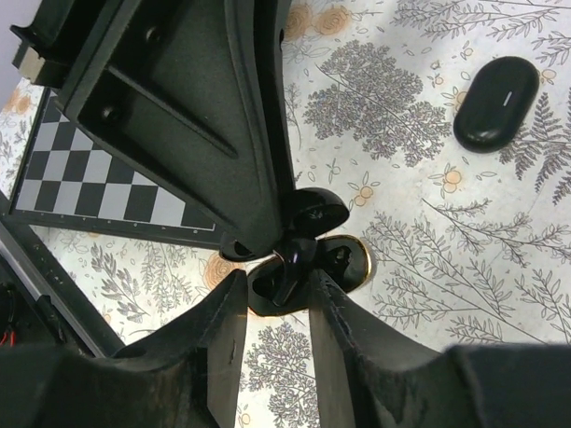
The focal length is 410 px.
| the black oval pod physical width | 3.8 cm |
| physical length of the black oval pod | 6.5 cm |
